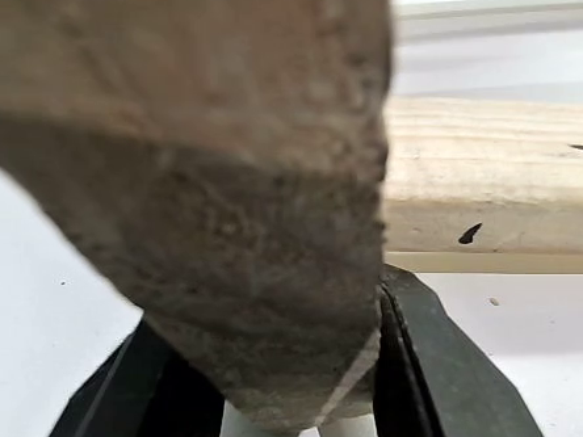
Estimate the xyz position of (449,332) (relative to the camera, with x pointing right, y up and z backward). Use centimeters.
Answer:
(2.6, -1.9, -6.4)

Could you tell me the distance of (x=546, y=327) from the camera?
102 millimetres

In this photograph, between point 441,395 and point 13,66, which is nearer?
point 13,66

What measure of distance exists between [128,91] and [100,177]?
0.01m

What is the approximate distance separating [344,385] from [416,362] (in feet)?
0.06

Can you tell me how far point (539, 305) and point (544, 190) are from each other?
1.31 inches

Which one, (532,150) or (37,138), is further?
(532,150)

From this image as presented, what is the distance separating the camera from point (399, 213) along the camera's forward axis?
9.4cm

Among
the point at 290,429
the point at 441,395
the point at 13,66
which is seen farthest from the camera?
the point at 290,429

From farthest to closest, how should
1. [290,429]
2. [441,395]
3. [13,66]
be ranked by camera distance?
[290,429] → [441,395] → [13,66]

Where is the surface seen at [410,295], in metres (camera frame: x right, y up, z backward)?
(0.021, -0.014, -0.070)

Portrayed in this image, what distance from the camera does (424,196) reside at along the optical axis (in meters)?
0.09

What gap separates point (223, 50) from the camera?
0.110 ft

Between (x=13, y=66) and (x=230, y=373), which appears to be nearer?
(x=13, y=66)

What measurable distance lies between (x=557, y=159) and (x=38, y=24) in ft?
0.35

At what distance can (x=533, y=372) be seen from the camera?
0.10 metres

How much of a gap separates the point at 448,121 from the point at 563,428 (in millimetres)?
79

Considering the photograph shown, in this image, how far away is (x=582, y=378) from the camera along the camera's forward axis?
0.09 metres

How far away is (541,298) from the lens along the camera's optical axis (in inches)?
4.22

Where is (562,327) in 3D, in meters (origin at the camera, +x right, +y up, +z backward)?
(0.070, -0.028, -0.102)

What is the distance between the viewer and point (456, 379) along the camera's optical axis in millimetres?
57

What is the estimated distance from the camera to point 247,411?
0.262 ft

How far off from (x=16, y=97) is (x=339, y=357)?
5.3 centimetres
